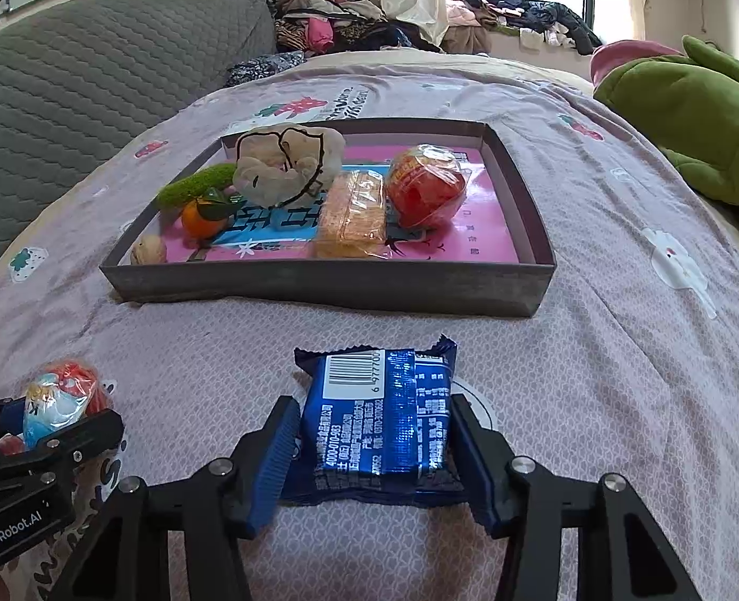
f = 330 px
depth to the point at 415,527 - 3.7 inches.
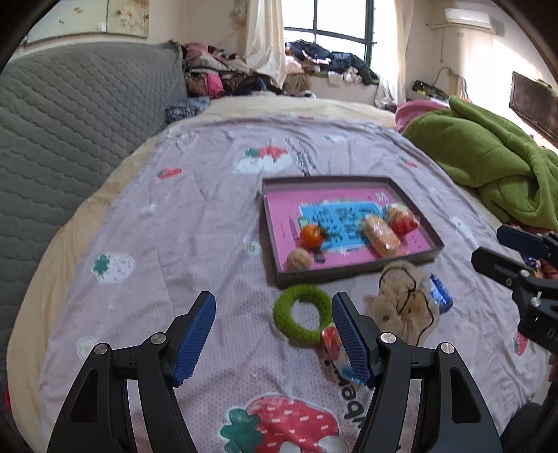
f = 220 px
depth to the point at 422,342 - 7.4 inches.
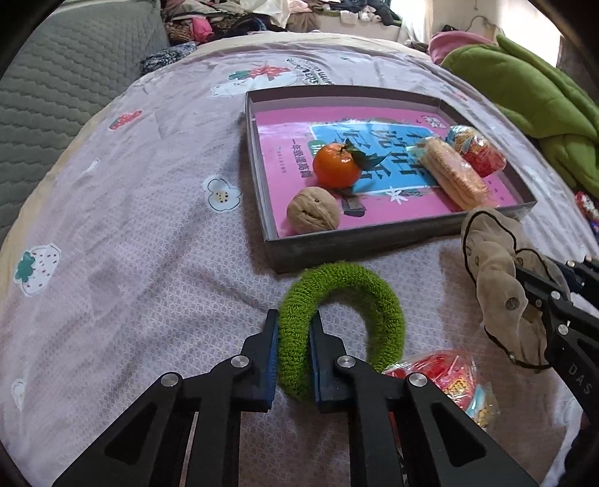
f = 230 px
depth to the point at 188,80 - 13.3 inches.
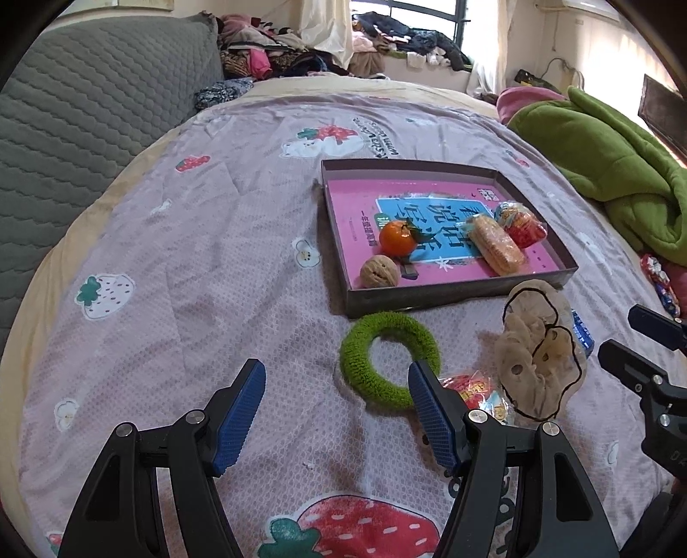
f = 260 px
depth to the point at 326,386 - 7.0 inches.
